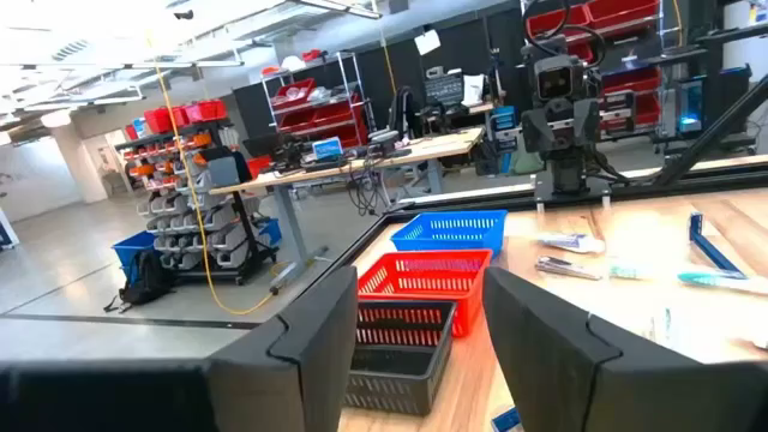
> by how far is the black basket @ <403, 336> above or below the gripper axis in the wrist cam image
down 19.9 centimetres
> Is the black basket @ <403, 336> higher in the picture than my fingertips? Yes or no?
no
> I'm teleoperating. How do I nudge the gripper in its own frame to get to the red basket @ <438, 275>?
right 5.4 centimetres, down 18.1 centimetres, forward 34.7 centimetres
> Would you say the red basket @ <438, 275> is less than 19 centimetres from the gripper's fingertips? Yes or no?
no
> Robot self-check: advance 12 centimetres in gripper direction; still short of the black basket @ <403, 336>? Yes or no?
yes
